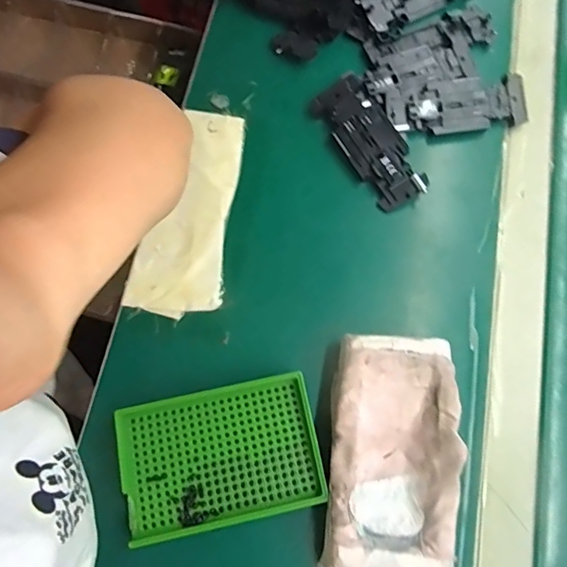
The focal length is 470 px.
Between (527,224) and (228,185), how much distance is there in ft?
0.864

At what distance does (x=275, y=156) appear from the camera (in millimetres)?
424

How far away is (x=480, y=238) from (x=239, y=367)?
0.232 m

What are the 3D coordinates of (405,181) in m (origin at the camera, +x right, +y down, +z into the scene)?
(0.105, -0.088, 0.406)

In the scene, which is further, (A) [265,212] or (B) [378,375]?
(A) [265,212]

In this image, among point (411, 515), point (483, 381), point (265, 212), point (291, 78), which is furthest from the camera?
point (291, 78)

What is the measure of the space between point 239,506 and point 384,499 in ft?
0.335

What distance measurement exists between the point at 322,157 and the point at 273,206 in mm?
66

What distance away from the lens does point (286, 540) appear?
0.339 metres

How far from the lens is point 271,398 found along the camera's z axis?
352mm

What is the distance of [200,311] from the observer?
1.253ft

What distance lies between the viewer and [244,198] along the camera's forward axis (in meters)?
0.411

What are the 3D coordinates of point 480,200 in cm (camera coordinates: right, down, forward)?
(17.3, -7.3, 41.4)

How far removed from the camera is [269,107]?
44.0 cm

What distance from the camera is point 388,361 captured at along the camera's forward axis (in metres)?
0.343

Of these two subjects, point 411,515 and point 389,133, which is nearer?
point 411,515

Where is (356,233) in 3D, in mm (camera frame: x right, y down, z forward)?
(62, -43, 402)

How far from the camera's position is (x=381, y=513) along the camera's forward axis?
32.5cm

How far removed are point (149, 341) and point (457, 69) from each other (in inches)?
14.65

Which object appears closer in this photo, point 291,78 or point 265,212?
point 265,212

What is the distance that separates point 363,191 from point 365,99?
0.089m

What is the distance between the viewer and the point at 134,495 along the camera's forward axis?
329 mm

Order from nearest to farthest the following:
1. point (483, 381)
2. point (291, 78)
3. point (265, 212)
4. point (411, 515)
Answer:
point (411, 515)
point (483, 381)
point (265, 212)
point (291, 78)
